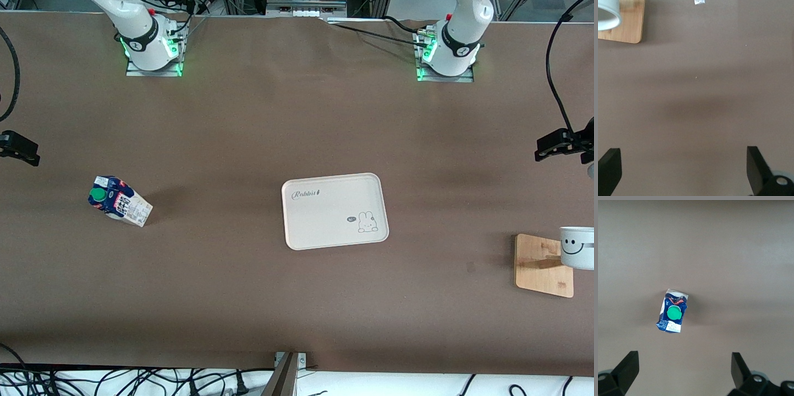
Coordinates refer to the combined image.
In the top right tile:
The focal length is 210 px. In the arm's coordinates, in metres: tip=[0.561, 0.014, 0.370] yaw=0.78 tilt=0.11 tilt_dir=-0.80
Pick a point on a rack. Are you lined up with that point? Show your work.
Rack: at (630, 8)
Going straight down, the gripper lands at: (694, 66)
Error right in the picture ≈ -0.147 m
Error up in the picture ≈ 0.140 m
Picture right, in the arm's axes = (cos(yaw), sin(yaw)) = (cos(0.78), sin(0.78)) = (0.711, 0.703)
Picture up, in the arm's axes = (-sin(yaw), cos(yaw)) = (-0.703, 0.711)
Move = error right * picture right + error up * picture up = -0.147 * (0.711, 0.703) + 0.140 * (-0.703, 0.711) = (-0.203, -0.004) m
Target = tip + move = (0.561, 0.014) + (-0.203, -0.004) = (0.358, 0.010) m
Length of the move = sqrt((-0.203)^2 + (-0.004)^2) = 0.203 m
Lined up (within 0.02 m)? 0.203 >= 0.02, so no
